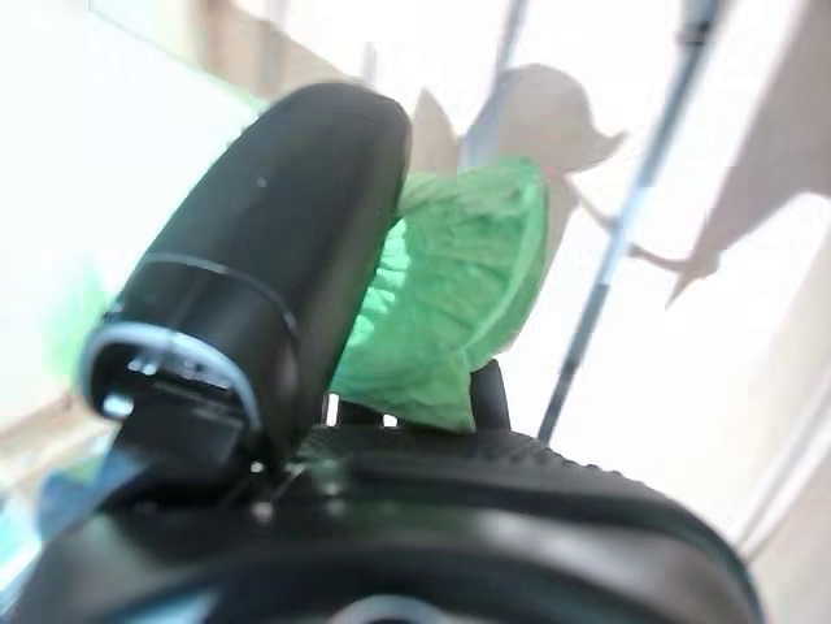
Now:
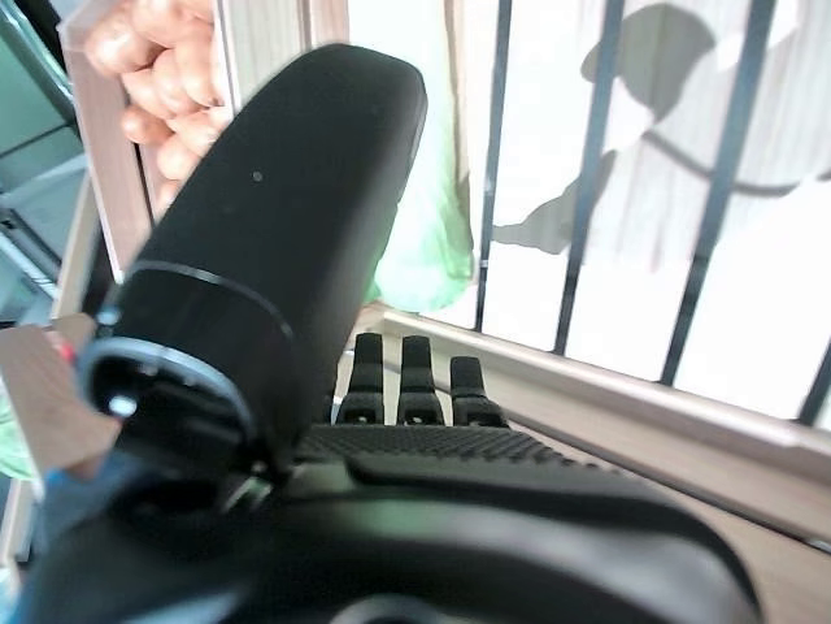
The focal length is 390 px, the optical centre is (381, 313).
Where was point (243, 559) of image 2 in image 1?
on the gripper
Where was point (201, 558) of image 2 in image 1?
on the gripper
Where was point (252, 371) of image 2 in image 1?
on the gripper
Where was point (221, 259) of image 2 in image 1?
on the gripper
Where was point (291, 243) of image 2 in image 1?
on the gripper
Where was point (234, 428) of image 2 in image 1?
on the gripper
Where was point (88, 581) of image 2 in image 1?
on the gripper
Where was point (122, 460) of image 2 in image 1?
on the gripper
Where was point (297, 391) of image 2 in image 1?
on the gripper
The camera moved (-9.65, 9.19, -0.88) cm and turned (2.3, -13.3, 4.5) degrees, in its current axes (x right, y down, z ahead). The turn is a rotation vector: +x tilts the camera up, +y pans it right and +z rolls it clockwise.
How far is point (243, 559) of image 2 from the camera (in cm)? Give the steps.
In image 1: it moves with the camera, so can't triangulate
Depth ≈ 4.3 cm
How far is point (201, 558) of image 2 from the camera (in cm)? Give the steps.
In image 1: it moves with the camera, so can't triangulate
Depth ≈ 4.3 cm
